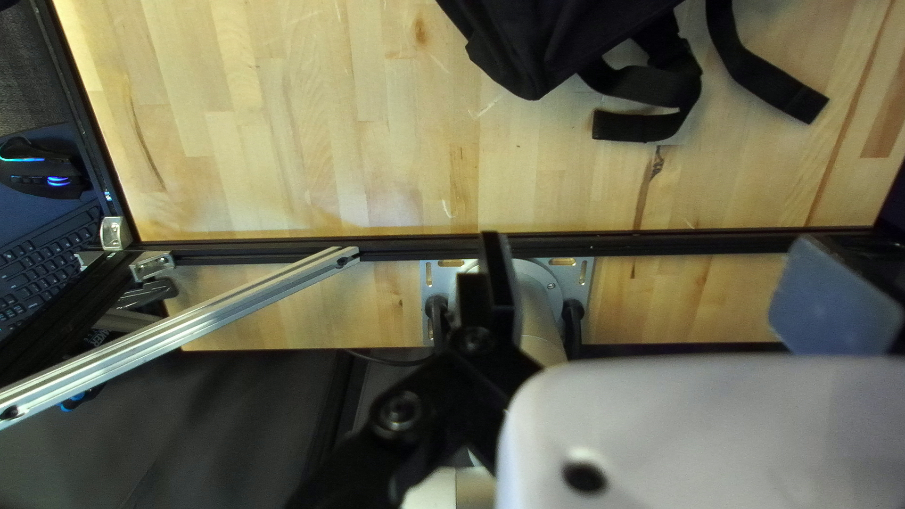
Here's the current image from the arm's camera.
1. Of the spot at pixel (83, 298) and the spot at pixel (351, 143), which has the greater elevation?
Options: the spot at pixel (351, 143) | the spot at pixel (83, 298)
the spot at pixel (83, 298)
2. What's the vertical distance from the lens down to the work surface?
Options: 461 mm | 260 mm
461 mm
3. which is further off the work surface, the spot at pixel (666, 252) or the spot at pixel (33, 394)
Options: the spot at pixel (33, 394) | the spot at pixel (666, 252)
the spot at pixel (33, 394)
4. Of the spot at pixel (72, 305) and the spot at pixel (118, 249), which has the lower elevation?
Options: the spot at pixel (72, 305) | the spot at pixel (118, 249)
the spot at pixel (118, 249)
